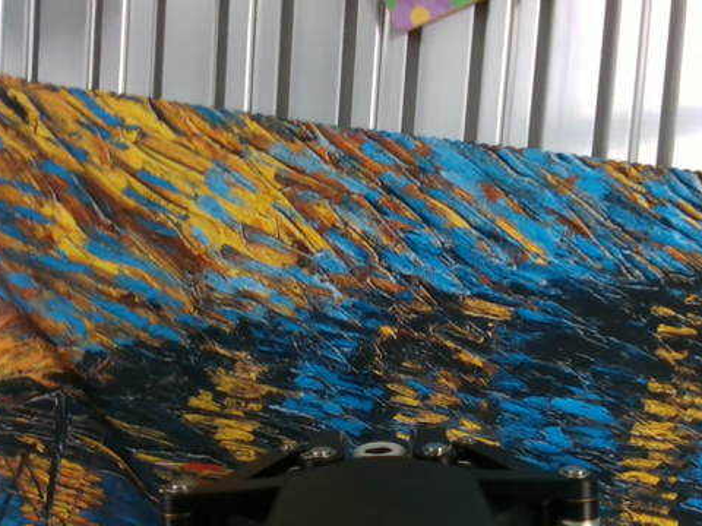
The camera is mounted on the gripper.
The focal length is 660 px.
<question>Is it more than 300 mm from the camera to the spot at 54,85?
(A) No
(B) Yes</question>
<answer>B</answer>
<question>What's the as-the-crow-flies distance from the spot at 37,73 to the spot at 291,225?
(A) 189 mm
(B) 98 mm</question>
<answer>A</answer>
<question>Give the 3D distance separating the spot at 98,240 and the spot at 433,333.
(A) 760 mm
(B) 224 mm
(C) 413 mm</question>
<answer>B</answer>
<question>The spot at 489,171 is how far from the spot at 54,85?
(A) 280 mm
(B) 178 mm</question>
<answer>A</answer>
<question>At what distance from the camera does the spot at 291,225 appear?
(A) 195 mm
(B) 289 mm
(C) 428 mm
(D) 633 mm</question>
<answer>C</answer>
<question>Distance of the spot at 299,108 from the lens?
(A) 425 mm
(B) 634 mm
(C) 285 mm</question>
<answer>A</answer>
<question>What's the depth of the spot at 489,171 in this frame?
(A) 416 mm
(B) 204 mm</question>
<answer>A</answer>
